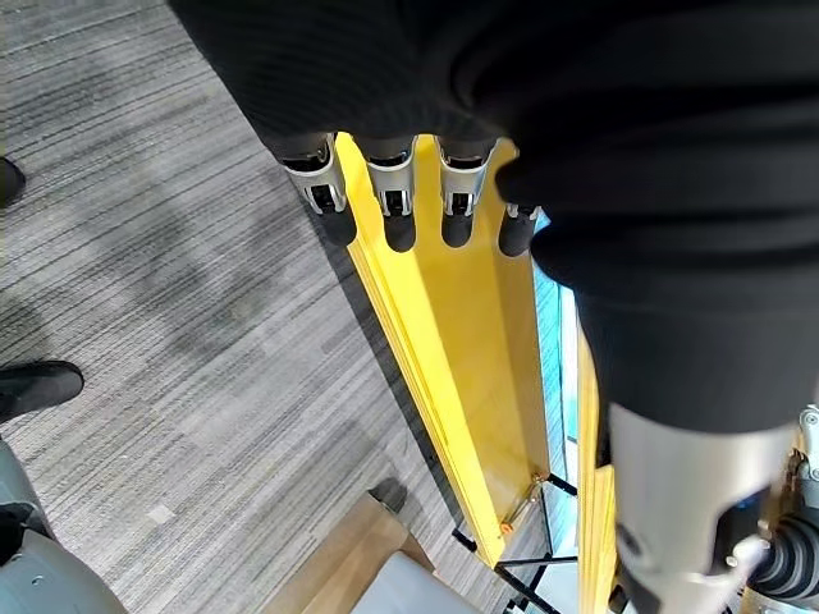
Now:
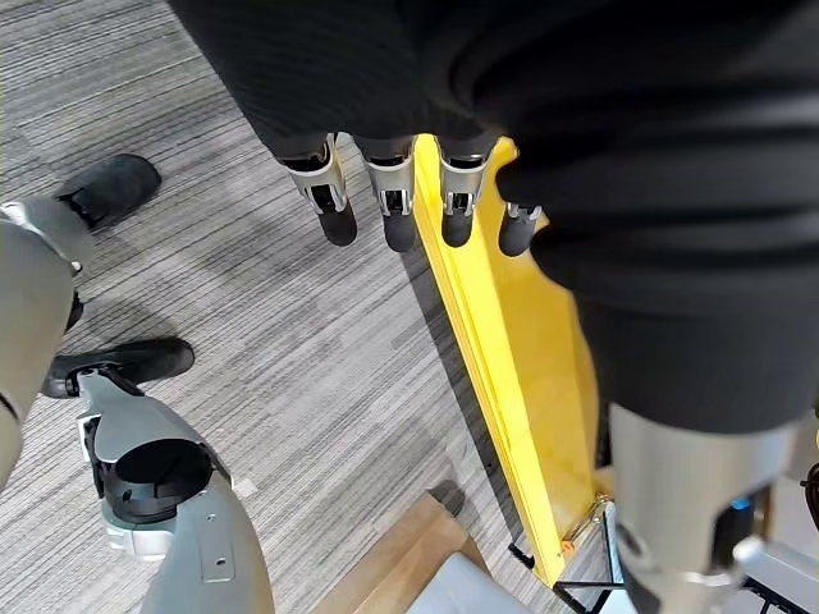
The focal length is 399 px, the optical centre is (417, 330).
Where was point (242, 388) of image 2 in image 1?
[147, 409]
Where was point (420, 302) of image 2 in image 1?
[351, 303]
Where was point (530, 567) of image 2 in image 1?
[473, 550]
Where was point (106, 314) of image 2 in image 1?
out of view
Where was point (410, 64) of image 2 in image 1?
on the gripper
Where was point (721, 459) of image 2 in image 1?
on the gripper
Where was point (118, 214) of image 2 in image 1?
out of view
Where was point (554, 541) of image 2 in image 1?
[494, 525]
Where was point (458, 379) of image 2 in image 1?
[395, 378]
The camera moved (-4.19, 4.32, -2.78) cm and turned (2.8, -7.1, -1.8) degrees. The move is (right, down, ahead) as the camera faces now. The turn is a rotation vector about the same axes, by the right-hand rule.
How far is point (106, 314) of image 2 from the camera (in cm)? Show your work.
In image 1: out of view, so can't triangulate
Depth by eye ~ 57.6 cm
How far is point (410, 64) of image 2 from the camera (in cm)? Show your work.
In image 1: it moves with the camera, so can't triangulate
Depth by eye ~ 6.3 cm
